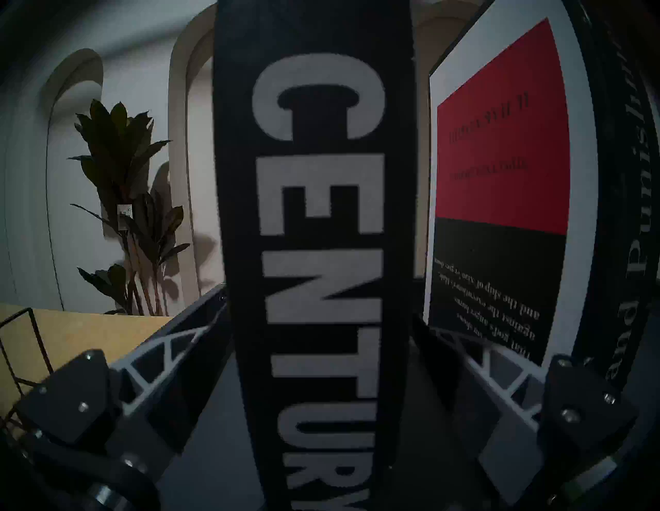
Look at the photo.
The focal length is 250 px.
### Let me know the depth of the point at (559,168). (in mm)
78 millimeters.

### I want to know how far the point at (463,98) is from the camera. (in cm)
14.4 centimeters.

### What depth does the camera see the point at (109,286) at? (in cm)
112.6 centimeters.

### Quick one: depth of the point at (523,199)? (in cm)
10.2 centimeters.

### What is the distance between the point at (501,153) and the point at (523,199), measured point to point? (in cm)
2.9 centimeters.

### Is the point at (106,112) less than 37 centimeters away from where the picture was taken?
No.

